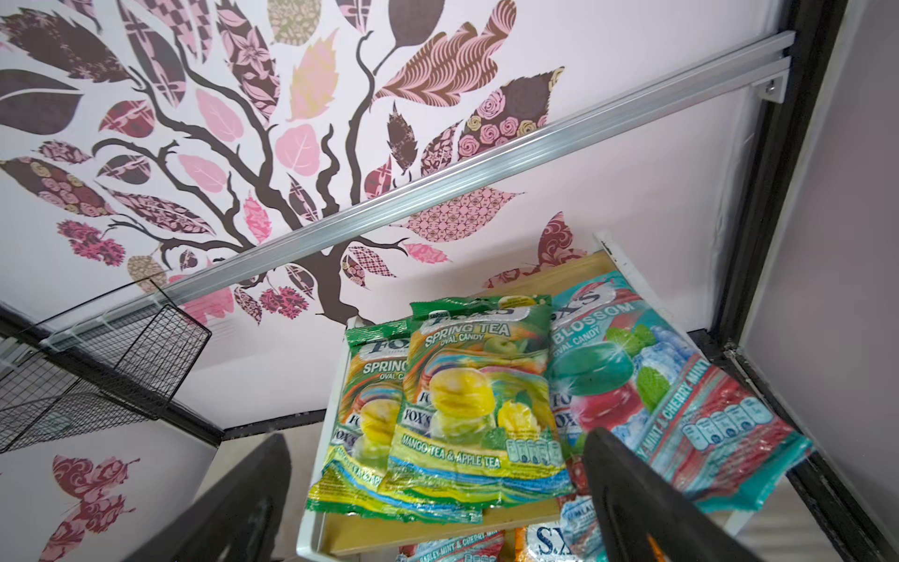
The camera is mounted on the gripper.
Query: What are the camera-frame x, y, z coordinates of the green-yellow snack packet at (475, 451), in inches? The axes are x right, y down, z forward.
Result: (1.0, 4.4, 8.0)
